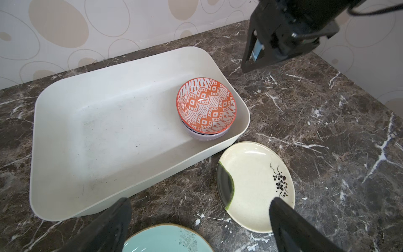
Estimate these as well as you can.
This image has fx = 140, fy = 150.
Prompt: Which is nearer in depth, the spot at pixel [348, 122] or the spot at pixel [52, 98]?
Response: Should be the spot at pixel [52, 98].

Prompt: Compute the depth of the spot at pixel [222, 170] in camera coordinates. Report lengths in inches.
Response: It's 11.0 in away.

Prompt: How far off is the spot at pixel [254, 181] from whoever took this picture? Report lengths in inches.
Response: It's roughly 11.2 in from the lens.

Prompt: Give me the range from the camera to the spot at pixel [97, 144]. Report lengths in inches.
Response: 12.1 in from the camera.

Prompt: Please tell me the depth of the spot at pixel [149, 228] as seen from the camera. Report lengths in inches.
Response: Its depth is about 9.0 in.

Prompt: What depth would a depth sensor at the camera report for the spot at pixel [151, 105]? Report lengths in inches.
Response: 14.2 in or so.

Prompt: How far does the spot at pixel [52, 98] sit from the spot at pixel [222, 170]? Report lengths in inches.
Response: Close to 14.5 in.

